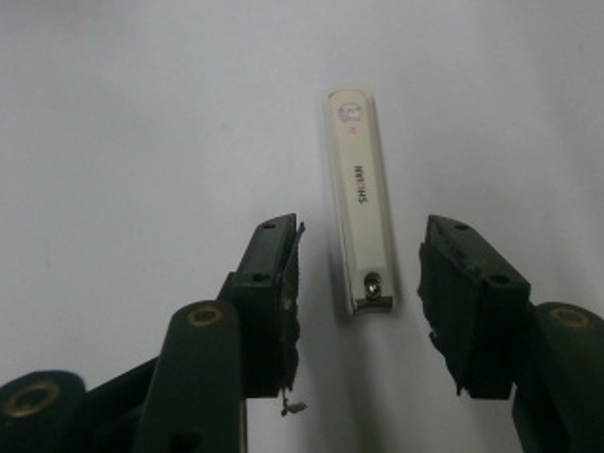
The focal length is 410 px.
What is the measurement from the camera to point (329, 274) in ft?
0.397

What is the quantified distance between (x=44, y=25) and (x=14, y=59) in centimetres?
1.6

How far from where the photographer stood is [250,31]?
0.473ft

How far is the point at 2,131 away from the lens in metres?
0.140

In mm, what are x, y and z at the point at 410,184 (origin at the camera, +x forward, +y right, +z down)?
(126, 34, -13)

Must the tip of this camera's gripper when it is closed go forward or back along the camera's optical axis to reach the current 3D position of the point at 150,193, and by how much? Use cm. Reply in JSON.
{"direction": "forward", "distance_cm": 1.9}

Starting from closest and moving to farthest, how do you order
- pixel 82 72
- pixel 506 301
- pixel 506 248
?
pixel 506 301, pixel 506 248, pixel 82 72

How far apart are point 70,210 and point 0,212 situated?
0.074 ft

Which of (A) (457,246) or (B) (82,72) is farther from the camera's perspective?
(B) (82,72)

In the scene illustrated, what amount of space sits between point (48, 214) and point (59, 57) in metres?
0.057

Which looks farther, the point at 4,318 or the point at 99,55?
the point at 99,55

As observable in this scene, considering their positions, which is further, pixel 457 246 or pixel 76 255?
pixel 76 255

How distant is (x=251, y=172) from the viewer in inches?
5.14

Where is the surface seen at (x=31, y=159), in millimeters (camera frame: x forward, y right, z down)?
(137, -88, -22)

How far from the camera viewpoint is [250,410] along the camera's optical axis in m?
0.113

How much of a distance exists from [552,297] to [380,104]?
0.079 meters

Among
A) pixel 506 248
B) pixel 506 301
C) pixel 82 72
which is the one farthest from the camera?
pixel 82 72

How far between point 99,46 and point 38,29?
0.024 m

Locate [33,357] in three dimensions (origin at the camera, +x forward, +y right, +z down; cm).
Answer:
(12.1, -7.7, 3.8)

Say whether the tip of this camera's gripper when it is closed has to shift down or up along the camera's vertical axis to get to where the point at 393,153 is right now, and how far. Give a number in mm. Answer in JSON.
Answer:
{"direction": "up", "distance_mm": 29}

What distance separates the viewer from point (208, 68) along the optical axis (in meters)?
0.141

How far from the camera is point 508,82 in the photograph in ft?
0.435

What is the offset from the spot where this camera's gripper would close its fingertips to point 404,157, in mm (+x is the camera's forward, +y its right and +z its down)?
(17, 19, -28)

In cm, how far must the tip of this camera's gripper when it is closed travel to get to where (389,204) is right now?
2.3

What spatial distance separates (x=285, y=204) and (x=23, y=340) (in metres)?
0.086

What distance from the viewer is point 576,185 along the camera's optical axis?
12.3cm

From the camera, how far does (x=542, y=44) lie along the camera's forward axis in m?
0.135
